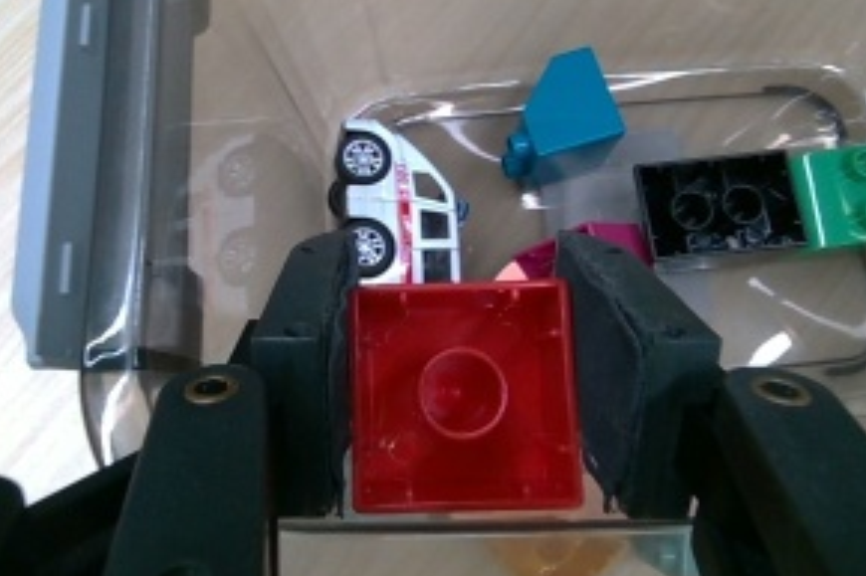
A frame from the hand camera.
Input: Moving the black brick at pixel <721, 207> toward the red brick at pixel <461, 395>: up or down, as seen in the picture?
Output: down
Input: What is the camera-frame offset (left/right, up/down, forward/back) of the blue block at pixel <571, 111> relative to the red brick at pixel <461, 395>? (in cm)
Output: right 5, up 6, forward 11
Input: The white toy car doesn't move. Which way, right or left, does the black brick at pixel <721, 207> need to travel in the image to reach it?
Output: left
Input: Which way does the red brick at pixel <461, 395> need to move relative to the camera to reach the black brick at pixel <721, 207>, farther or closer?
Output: farther
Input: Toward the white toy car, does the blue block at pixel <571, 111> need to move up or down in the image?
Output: down
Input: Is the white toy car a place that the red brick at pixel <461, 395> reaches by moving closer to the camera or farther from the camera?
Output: farther
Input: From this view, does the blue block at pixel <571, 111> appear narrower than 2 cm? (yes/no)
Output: no
